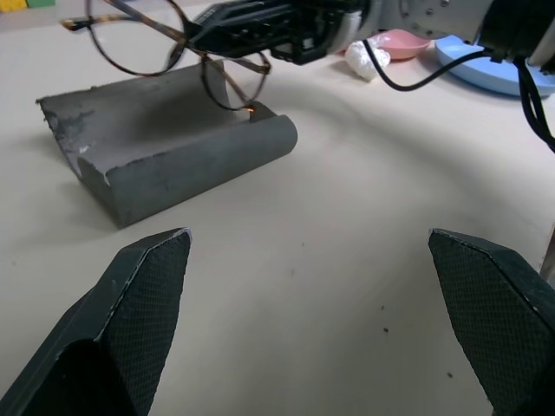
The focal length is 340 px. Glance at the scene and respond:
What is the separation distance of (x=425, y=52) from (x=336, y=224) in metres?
0.447

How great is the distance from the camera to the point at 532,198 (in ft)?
0.961

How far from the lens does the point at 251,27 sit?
20.7 centimetres

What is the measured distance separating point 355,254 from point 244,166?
0.347ft

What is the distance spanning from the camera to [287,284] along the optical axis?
19.5 centimetres

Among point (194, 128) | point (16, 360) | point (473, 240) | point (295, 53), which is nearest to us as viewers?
point (473, 240)

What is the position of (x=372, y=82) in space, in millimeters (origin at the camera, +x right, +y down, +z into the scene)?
(118, -162, 429)

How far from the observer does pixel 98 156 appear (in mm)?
254

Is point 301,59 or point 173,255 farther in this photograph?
point 301,59

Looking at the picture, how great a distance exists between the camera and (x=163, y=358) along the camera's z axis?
0.259 feet

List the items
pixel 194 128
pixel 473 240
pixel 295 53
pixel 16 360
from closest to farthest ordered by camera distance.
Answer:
pixel 473 240 → pixel 16 360 → pixel 295 53 → pixel 194 128

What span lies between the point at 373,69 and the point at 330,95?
0.090 m

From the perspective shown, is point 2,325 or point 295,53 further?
point 295,53

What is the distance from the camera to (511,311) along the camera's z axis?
0.217 feet

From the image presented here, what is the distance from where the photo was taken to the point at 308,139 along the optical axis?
313 millimetres

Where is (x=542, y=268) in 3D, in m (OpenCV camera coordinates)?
(0.181, 0.039, 0.233)

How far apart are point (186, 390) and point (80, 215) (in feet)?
0.433

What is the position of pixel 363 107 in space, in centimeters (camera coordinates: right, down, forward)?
(9.3, -11.4, 37.5)

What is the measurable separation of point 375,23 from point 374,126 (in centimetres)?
9.9

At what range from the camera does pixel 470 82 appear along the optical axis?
47.1 cm

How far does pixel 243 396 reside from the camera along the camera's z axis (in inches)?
5.83

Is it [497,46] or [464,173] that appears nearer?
[497,46]

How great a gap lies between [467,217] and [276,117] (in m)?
0.169
